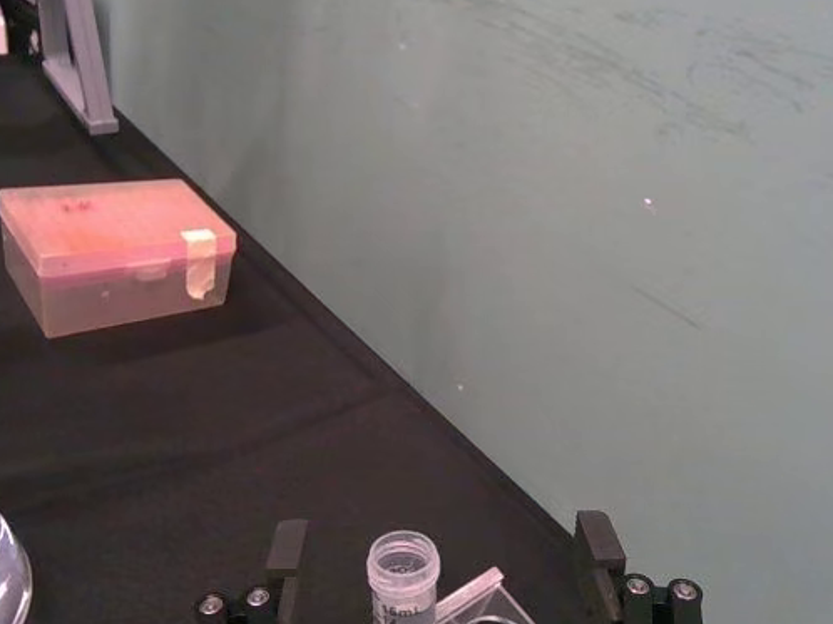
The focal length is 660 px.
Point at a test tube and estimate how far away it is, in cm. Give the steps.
Location: (403, 557)
Edge pixels: (374, 606), (435, 600)
Span in the image = √((435 − 374)² + (606 − 600)²) = 61 px
Actual span ≈ 1.6 cm
Distance from the camera = focal length × actual span ÷ span in the image = 660 × 1.6 ÷ 61 = 17.3 cm
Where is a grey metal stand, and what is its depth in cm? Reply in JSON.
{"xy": [72, 54], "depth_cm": 59.7}
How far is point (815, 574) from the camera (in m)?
0.614
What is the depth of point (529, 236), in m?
0.764
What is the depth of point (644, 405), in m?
0.704
